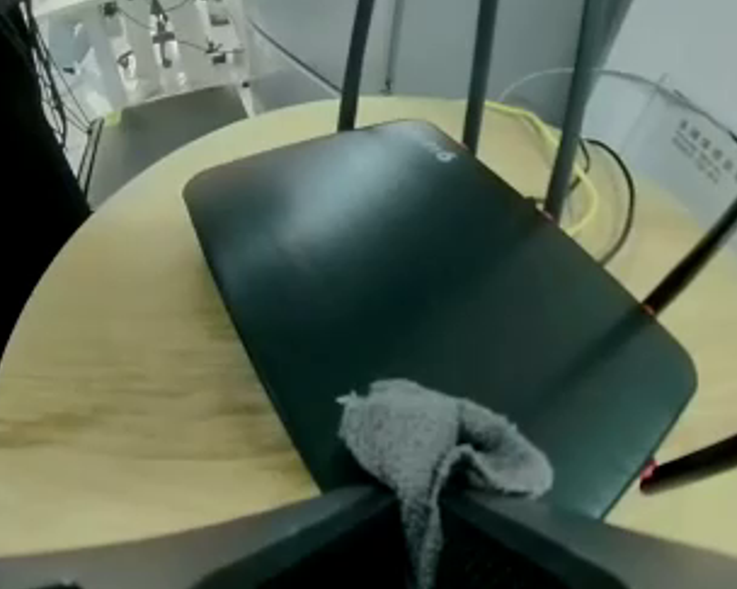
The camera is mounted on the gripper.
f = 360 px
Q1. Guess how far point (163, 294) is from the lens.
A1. Approx. 20.5 cm

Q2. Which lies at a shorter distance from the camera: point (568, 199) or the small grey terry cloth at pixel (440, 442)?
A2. The small grey terry cloth at pixel (440, 442)

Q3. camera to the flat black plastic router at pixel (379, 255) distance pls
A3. Approx. 17.0 cm

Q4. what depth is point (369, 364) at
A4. Approx. 13.7 cm

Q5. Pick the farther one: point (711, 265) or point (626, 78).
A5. Point (626, 78)

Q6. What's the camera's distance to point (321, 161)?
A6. Approx. 21.0 cm

